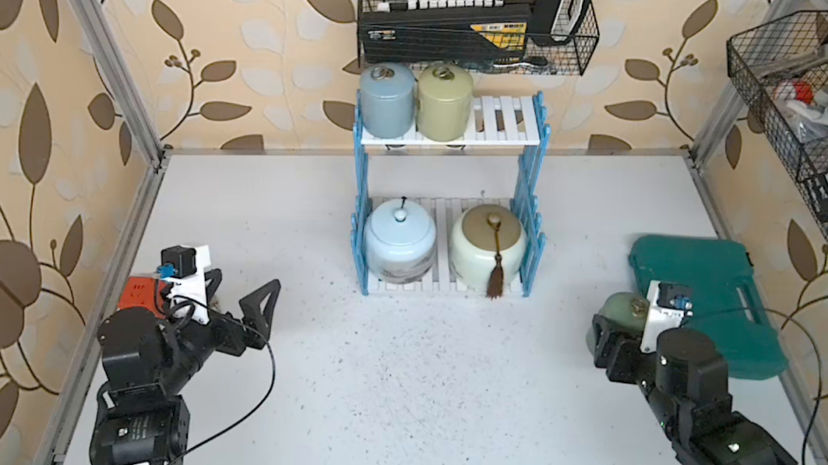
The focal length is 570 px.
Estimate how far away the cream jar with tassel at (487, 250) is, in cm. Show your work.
Edge pixels: (487, 202), (487, 297)
True size ≈ 16.1 cm
Size in the image = 297 - 202 = 95 px
Distance = focal length · true size / size in the image = 570 · 16.1 / 95 = 96.6 cm
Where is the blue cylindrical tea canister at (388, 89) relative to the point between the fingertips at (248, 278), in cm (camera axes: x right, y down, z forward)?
18.5, -26.1, 4.8
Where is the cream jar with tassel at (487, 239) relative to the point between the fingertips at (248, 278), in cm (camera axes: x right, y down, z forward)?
34.6, -4.3, 17.3
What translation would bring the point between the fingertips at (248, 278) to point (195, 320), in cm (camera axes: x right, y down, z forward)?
-3.8, 3.7, -9.7
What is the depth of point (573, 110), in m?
1.180
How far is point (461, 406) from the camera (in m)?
0.889
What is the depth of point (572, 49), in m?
0.945
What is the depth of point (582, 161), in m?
1.235
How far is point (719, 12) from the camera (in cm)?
100.7
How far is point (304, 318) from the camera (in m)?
0.992
